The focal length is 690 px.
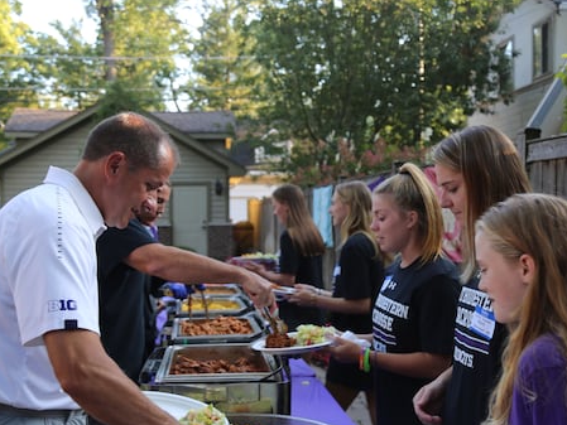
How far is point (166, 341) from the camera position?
3.92 metres

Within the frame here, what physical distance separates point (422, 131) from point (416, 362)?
12.8m

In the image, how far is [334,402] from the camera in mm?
3296

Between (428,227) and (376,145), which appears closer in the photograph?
(428,227)

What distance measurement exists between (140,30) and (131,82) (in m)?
11.1

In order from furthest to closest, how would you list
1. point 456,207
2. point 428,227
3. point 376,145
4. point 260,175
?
point 260,175 > point 376,145 > point 428,227 > point 456,207

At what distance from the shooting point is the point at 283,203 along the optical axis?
5.85 meters

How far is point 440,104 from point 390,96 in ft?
3.53

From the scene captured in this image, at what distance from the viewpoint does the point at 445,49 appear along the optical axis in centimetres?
1443

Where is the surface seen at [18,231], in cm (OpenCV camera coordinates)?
(-69, 5, 180)

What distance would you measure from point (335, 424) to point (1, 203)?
20.1 m

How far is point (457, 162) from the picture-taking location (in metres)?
2.32

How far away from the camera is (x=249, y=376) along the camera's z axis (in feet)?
9.27

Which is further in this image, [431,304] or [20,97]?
[20,97]

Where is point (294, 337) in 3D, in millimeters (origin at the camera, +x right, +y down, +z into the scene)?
(57, 628, 3467)

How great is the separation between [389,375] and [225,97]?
1357 inches

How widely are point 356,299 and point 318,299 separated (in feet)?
1.13

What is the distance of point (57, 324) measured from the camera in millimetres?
1684

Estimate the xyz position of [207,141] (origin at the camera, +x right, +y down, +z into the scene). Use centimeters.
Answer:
(-248, -231, 2252)

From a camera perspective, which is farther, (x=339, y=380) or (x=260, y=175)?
(x=260, y=175)

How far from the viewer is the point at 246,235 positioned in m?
21.5

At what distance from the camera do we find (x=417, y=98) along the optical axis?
47.3 ft

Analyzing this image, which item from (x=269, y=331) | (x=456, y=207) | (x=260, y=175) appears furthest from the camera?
(x=260, y=175)
